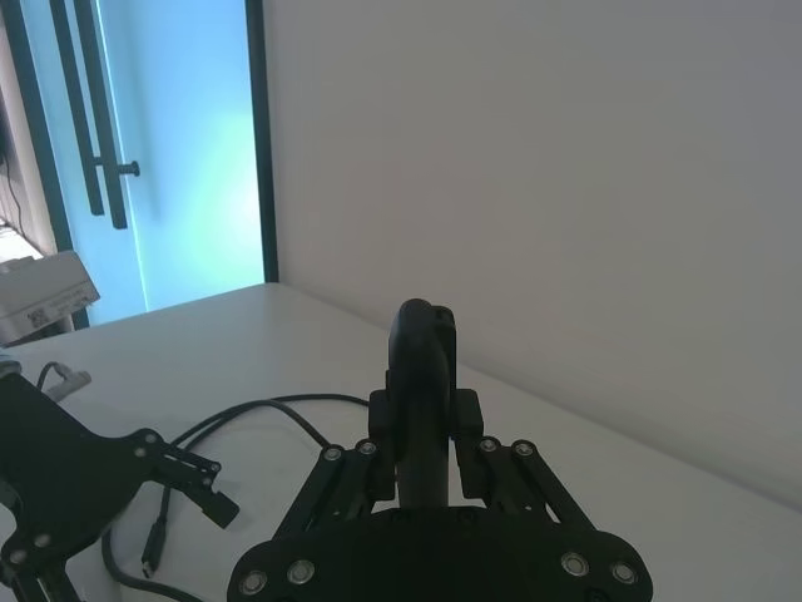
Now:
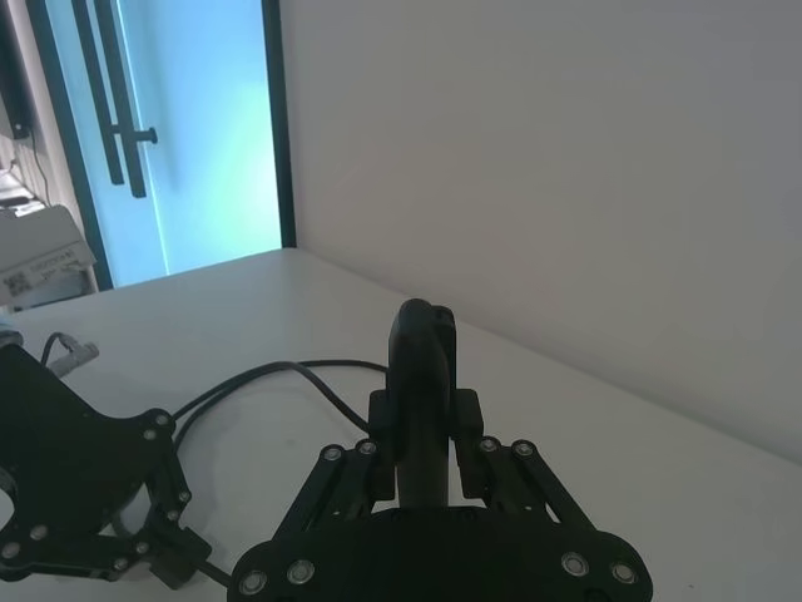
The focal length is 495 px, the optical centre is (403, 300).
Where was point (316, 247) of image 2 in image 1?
[298, 281]
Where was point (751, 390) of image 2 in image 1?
[695, 422]
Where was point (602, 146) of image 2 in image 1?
[560, 200]
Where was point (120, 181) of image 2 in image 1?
[101, 211]
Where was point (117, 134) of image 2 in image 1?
[99, 166]
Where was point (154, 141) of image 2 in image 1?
[137, 174]
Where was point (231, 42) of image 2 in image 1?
[217, 86]
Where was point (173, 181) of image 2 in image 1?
[155, 212]
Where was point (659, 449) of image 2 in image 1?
[614, 478]
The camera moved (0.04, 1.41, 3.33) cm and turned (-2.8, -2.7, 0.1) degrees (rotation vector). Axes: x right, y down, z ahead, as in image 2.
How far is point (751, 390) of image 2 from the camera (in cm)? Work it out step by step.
Same point in image 1: (695, 422)
Lens distortion: small
Without the rotation = (695, 422) rotated by (2.8, 2.7, -0.1) degrees = (724, 399)
Parallax in x = 724 - 751 = -27 px
Pixels from centre = 724 - 403 = 321 px
Depth = (focal length · move right - pixels from centre · move ahead) / parallax = (495 · 0.04 - 321 · 3.33) / (-27) = (19.8 - 1068.93) / (-27) = -1049.13 / (-27) = 38.9 cm
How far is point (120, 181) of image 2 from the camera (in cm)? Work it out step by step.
Same point in image 1: (101, 211)
Lens distortion: small
Without the rotation = (101, 211) rotated by (2.8, 2.7, -0.1) degrees = (129, 189)
Parallax in x = 129 - 120 = 9 px, too small to triangulate
Depth by eye ≈ 120.9 cm
